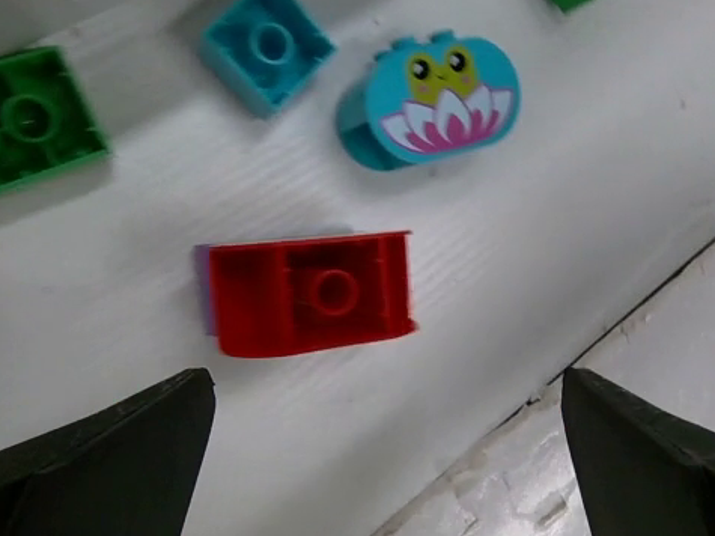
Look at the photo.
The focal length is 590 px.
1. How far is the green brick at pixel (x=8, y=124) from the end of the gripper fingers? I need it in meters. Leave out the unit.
0.127
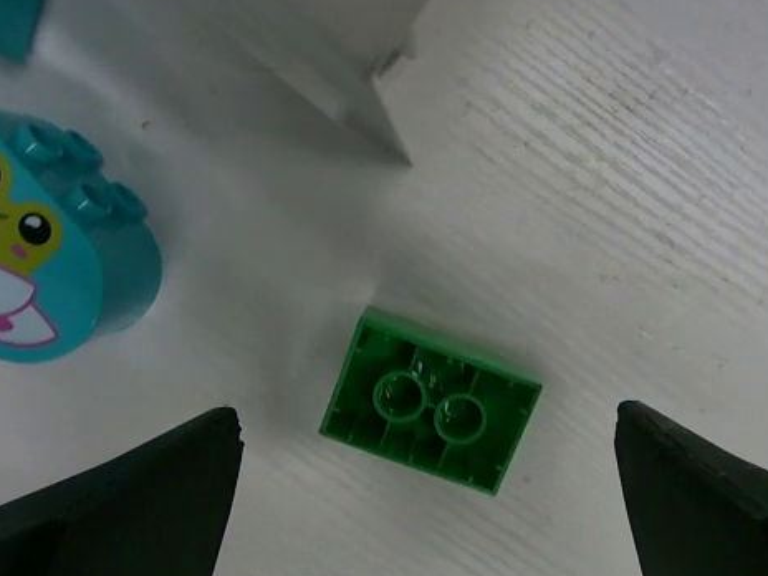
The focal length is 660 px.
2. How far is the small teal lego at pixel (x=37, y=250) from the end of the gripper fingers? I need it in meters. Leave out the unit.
0.094
